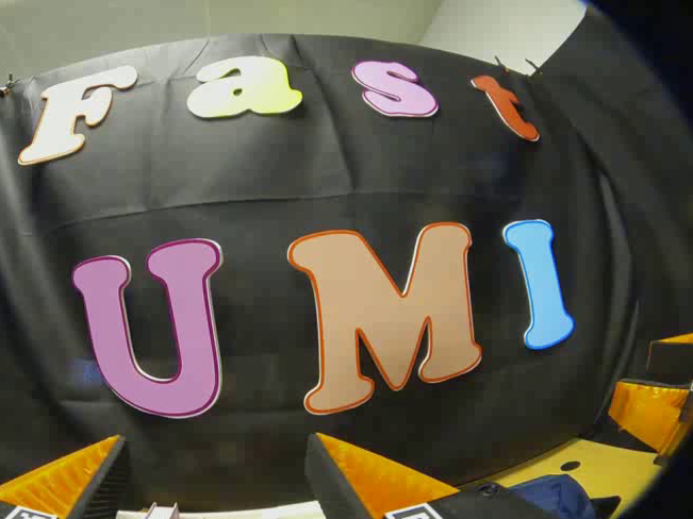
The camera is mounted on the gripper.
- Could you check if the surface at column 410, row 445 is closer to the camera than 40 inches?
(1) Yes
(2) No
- 1
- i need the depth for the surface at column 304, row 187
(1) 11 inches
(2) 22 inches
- 2
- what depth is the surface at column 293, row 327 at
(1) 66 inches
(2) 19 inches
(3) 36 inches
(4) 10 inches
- 2
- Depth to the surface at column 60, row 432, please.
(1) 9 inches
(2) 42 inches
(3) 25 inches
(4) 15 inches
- 4
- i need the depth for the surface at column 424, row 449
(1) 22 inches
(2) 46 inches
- 1
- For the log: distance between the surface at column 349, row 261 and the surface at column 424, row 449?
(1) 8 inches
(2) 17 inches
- 2
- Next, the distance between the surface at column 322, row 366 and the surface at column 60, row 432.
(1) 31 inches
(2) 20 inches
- 2
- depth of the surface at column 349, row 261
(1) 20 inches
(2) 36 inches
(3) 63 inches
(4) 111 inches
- 1
